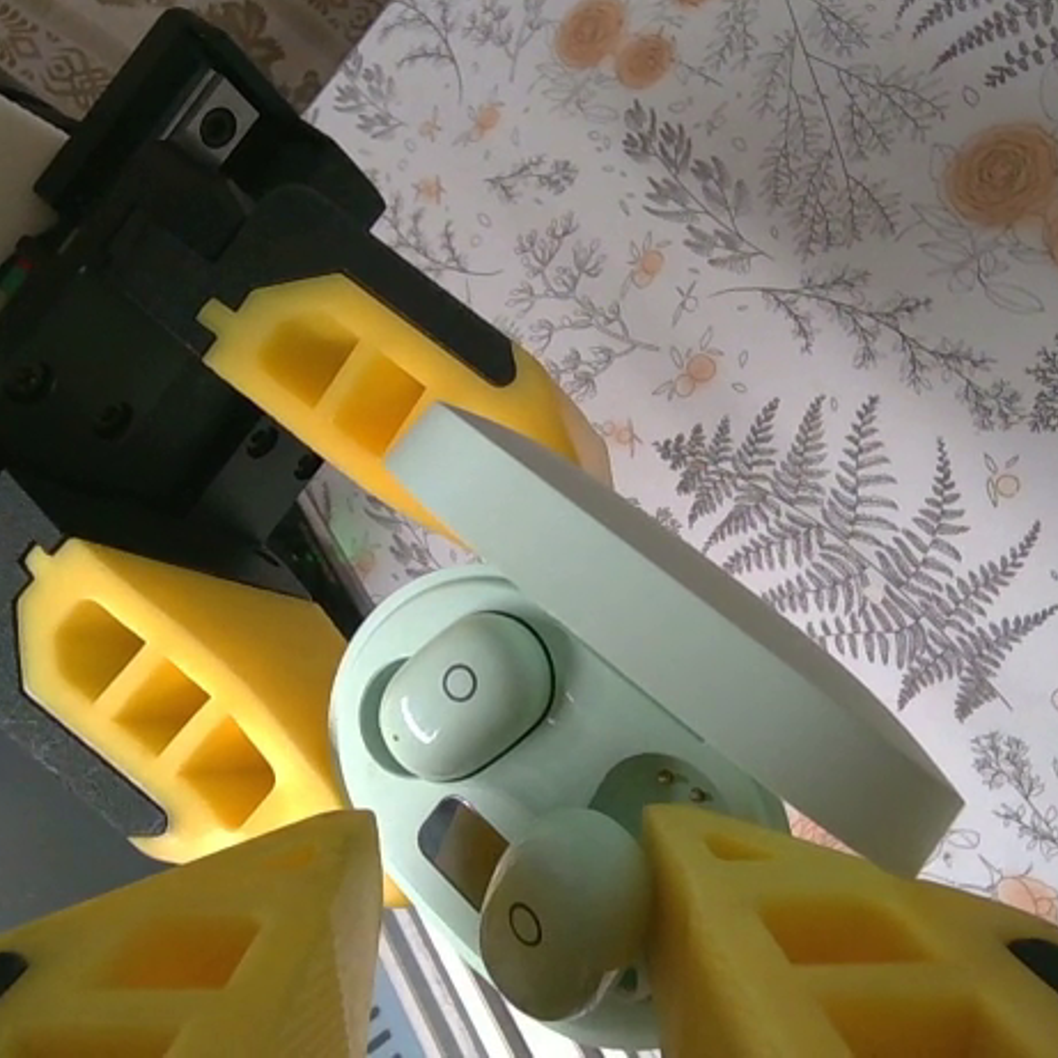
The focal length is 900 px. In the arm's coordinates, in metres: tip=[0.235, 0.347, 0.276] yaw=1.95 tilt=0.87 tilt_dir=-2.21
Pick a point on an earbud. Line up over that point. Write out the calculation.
Earbud: pixel (565, 914)
Spot straight below the gripper: (513, 848)
Offset right in the picture: about 0.010 m
Offset up in the picture: about -0.005 m
Picture right, in the arm's axes = (cos(yaw), sin(yaw)) = (cos(1.95), sin(1.95)) = (-0.370, 0.929)
Picture up, in the arm's axes = (-sin(yaw), cos(yaw)) = (-0.929, -0.370)
Move = offset right * picture right + offset up * picture up = 0.010 * (-0.370, 0.929) + (-0.005) * (-0.929, -0.370) = (0.001, 0.011) m
New position = tip + move = (0.235, 0.347) + (0.001, 0.011) = (0.236, 0.358) m
Length of the move = sqrt(0.001^2 + 0.011^2) = 0.011 m
Lined up before the move (within 0.02 m)? 0.011 < 0.02, so yes
